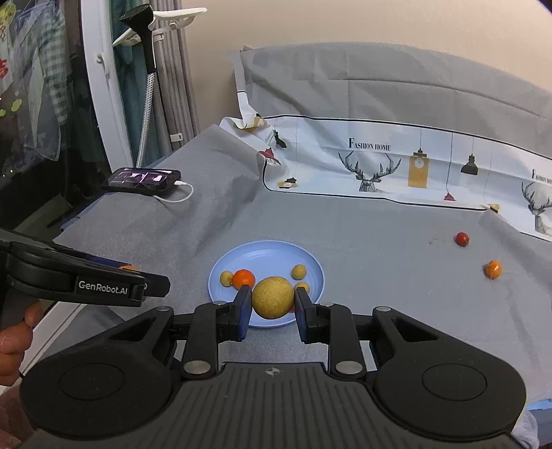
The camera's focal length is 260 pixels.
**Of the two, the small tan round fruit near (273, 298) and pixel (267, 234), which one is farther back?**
pixel (267, 234)

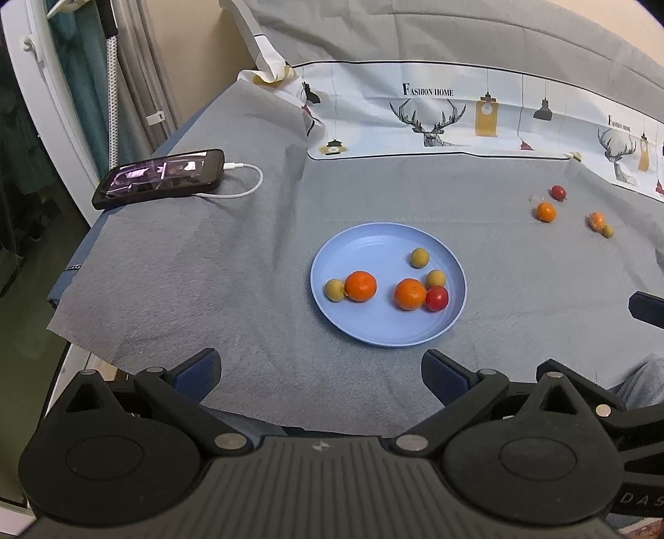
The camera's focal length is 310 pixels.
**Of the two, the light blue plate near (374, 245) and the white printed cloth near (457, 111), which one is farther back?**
white printed cloth

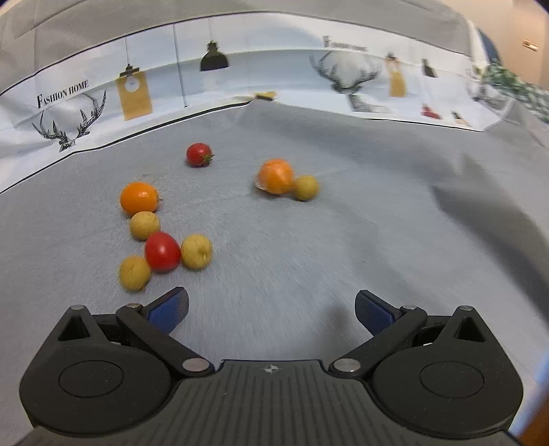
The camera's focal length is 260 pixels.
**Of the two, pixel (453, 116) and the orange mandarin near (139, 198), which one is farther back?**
pixel (453, 116)

